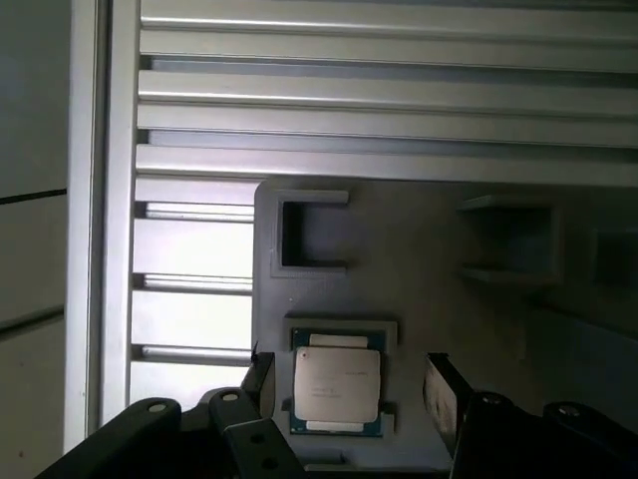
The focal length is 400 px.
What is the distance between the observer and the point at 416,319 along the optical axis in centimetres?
20.8

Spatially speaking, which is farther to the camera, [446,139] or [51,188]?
[51,188]

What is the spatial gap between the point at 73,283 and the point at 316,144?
154 millimetres

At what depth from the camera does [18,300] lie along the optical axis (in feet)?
3.505

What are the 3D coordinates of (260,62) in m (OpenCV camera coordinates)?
(-0.032, -0.099, 0.212)

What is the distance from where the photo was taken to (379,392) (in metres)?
0.196

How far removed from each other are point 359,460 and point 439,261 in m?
0.115

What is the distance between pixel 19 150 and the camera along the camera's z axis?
1061 millimetres

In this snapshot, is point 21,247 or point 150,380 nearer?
point 150,380

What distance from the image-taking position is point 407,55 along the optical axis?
0.210 meters

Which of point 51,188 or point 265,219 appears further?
point 51,188

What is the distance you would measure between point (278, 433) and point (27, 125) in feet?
4.279

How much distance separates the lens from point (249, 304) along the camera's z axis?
21.6cm

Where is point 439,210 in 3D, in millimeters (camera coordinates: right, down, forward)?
(63, -18, 207)

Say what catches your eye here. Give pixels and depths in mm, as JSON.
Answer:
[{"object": "slatted aluminium table", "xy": [380, 111], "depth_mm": 212}, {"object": "grey plastic fixture plate", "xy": [429, 248], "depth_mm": 207}]

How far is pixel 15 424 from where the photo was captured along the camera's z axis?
3.596 ft

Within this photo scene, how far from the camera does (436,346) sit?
0.209 metres

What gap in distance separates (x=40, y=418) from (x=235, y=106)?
128.0 cm
